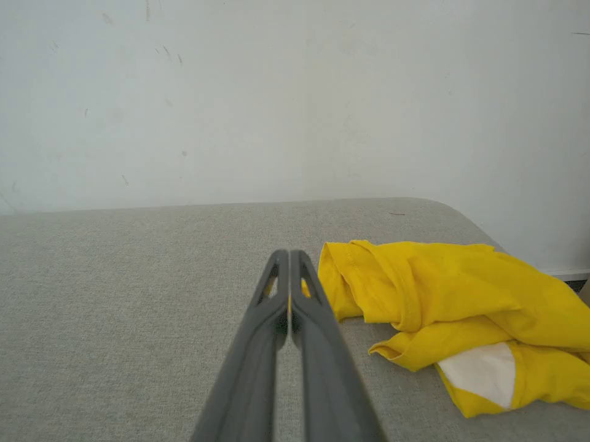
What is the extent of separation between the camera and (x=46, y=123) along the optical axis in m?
0.513

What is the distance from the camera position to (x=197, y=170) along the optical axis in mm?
570

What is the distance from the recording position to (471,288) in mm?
210

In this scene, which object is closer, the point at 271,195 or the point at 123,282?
the point at 123,282

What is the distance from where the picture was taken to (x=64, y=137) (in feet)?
1.732

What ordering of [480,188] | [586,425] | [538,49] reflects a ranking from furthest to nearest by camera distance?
[480,188], [538,49], [586,425]

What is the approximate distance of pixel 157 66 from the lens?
0.478 m

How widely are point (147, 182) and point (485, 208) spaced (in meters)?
0.689

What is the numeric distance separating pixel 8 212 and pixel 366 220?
71.9 cm

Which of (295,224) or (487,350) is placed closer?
(487,350)

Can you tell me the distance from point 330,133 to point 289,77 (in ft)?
0.392

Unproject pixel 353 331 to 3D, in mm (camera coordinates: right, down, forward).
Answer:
(46, 88, 241)

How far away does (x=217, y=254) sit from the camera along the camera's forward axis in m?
0.326

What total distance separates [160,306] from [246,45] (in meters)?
0.410

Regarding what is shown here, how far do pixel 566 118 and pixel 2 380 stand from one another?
839mm

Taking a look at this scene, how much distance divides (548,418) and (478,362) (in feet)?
0.179

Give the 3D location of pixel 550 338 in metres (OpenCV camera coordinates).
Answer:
(0.172, 0.079, 0.199)

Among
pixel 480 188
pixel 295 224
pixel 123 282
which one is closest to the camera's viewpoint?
pixel 123 282

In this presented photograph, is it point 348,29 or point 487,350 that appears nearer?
point 487,350

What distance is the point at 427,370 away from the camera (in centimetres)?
21.5

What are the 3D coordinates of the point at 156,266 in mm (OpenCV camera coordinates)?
(-142, 47, 306)

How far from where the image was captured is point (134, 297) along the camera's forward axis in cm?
26.8

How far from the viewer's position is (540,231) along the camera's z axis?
67.0 centimetres
